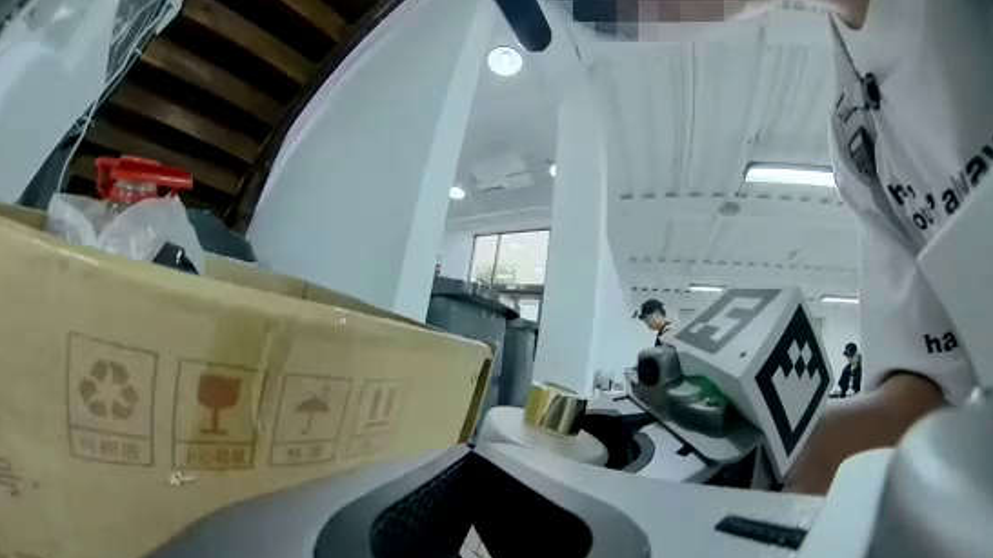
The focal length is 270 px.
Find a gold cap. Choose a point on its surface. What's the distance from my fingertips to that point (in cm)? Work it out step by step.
Where the fingertips would meet: pixel (496, 442), depth ~ 11.0 cm
Gold cap: pixel (555, 409), depth ~ 12.6 cm
Ahead = object depth - fingertip depth = 12.6 - 11.0 = 1.6 cm
Right of the fingertips ~ 3.0 cm
Down from the fingertips ~ -0.8 cm
Straight-line distance = sqrt(ahead**2 + right**2 + down**2) = sqrt(1.6**2 + 3.0**2 + (-0.8)**2) = 3.5 cm
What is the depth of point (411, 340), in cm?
23.4
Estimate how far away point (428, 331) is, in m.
0.250
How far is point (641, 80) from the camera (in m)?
1.291
